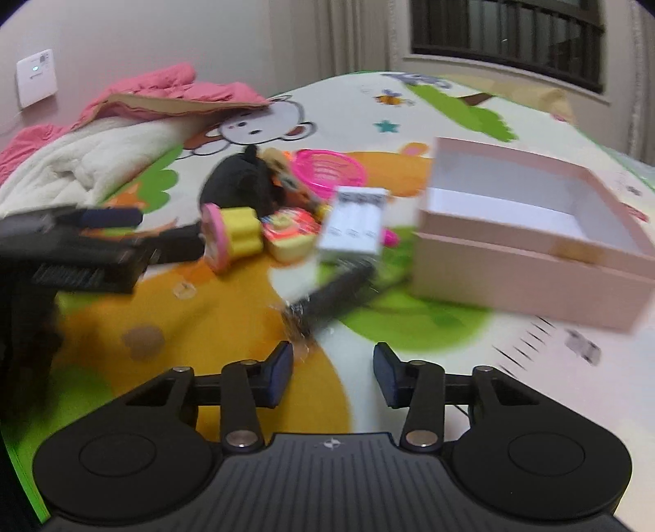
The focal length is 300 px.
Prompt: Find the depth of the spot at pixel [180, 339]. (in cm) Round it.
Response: 18 cm

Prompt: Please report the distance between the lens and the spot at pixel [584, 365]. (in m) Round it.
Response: 0.14 m

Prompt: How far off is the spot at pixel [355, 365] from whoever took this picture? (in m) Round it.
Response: 0.16 m

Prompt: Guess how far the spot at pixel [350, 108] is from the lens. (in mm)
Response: 541 mm

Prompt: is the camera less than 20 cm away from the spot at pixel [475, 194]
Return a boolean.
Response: false

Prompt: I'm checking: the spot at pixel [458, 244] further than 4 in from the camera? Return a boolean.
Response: true

